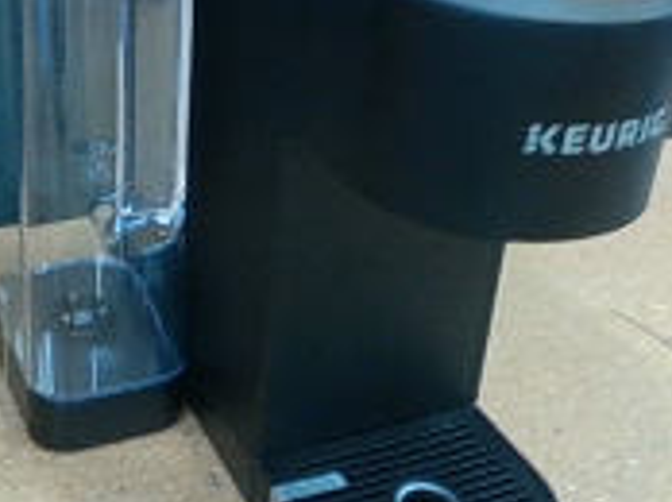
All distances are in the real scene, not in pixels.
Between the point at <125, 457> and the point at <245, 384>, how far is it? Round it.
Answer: 8 centimeters.
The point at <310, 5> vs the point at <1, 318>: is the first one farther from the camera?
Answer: No.
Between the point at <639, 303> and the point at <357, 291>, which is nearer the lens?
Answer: The point at <357, 291>.
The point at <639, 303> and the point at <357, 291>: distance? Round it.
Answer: 29 centimeters.
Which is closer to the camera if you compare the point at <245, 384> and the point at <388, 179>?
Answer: The point at <388, 179>.
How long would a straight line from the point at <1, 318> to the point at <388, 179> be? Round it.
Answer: 28 centimeters.
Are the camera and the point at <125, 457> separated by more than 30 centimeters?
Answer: Yes.
